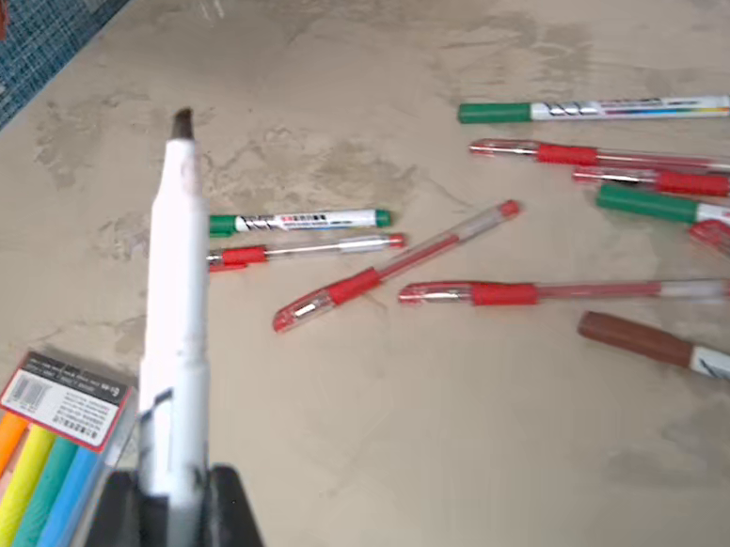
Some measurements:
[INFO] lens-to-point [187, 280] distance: 9 cm
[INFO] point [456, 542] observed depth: 32 cm
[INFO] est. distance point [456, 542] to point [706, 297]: 16 cm
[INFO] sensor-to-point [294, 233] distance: 42 cm
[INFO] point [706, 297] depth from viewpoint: 36 cm
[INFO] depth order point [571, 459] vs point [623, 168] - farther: point [623, 168]
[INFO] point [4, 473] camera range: 36 cm
